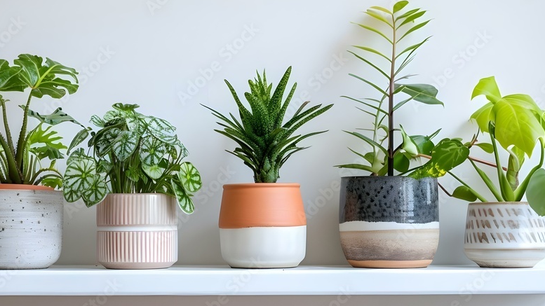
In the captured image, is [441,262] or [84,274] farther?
[441,262]

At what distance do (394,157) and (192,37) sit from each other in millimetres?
454

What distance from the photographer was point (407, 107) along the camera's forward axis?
106 cm

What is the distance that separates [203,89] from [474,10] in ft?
1.85

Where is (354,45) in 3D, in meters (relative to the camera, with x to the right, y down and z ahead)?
(0.16, -0.21, 1.07)

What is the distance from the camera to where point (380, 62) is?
1.06 meters

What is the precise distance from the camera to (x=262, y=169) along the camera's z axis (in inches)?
35.5

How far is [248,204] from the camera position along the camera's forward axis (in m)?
0.87

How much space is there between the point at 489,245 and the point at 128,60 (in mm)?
744

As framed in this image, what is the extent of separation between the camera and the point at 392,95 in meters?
0.96

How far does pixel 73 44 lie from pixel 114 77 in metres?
0.10

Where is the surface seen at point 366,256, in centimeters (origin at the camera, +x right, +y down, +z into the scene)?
(16, 17, 88)

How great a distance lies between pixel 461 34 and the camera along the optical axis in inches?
42.2

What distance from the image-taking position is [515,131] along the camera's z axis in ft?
2.73

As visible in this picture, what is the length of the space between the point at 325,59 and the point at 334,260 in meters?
0.40

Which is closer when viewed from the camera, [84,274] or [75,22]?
[84,274]

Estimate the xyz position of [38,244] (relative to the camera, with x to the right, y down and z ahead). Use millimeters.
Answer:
(-372, 145, 828)

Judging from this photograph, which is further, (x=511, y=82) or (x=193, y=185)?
(x=511, y=82)

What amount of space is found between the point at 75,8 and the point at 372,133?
636mm

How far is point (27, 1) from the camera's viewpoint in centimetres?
104

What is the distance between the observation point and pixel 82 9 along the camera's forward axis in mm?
1043
